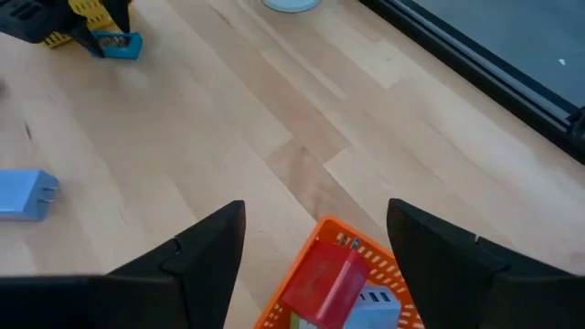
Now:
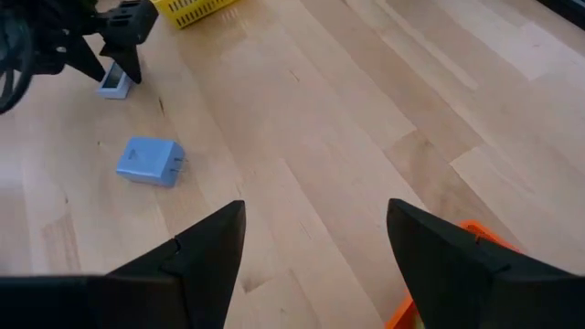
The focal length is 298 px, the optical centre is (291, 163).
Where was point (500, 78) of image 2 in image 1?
[362, 87]
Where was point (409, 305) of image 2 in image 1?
[278, 301]
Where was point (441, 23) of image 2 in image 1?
[313, 40]
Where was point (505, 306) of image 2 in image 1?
on the gripper
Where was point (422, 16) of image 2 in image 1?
[297, 34]
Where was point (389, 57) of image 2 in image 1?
[268, 71]
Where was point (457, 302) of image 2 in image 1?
on the gripper
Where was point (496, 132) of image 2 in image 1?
[360, 135]
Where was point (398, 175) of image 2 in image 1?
[279, 180]
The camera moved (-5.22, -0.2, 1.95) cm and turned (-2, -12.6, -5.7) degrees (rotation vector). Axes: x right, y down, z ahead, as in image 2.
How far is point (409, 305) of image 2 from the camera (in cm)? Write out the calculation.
In image 1: (278, 301)
Lens distortion: small
Without the rotation = (278, 301) rotated by (2, 12.6, 5.7) degrees = (330, 291)
Disparity in x = 330 - 409 = -79 px
Pixels from centre = 330 - 291 = 39 px
Depth = (focal length * move right - pixels from centre * move ahead) / disparity = (298 * (-5.22) - 39 * 1.95) / (-79) = (-1555.56 - 76.05) / (-79) = -1631.61 / (-79) = 20.7 cm
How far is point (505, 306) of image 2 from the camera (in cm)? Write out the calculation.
In image 1: it moves with the camera, so can't triangulate
Depth ~ 5.5 cm
